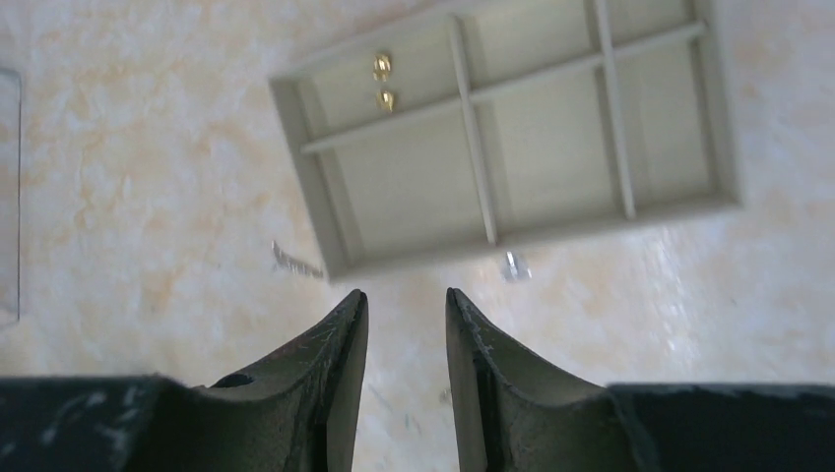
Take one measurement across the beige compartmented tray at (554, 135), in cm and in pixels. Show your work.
True span ≈ 22.7 cm
Edges: (292, 159), (725, 84)
Apparent span = sqrt((725 - 292)^2 + (159 - 84)^2) = 439 px
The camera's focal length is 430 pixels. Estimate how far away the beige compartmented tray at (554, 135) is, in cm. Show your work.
Distance = focal length * true span / apparent span = 430 * 22.7 / 439 = 22.2 cm
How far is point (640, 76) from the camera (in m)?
0.214
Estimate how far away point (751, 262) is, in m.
0.224
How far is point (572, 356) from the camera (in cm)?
26.5
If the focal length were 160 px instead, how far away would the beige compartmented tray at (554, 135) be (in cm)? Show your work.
Distance = focal length * true span / apparent span = 160 * 22.7 / 439 = 8.3 cm
